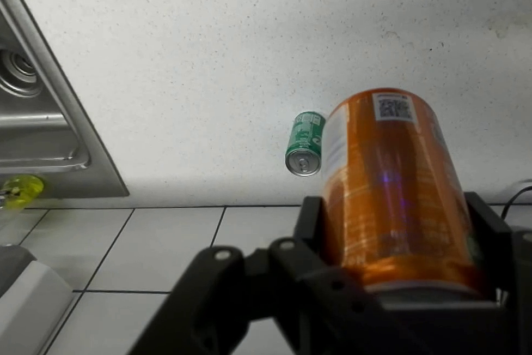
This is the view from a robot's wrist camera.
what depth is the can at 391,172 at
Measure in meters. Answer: 0.141 meters
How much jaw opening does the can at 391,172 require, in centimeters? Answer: 5.2 centimeters
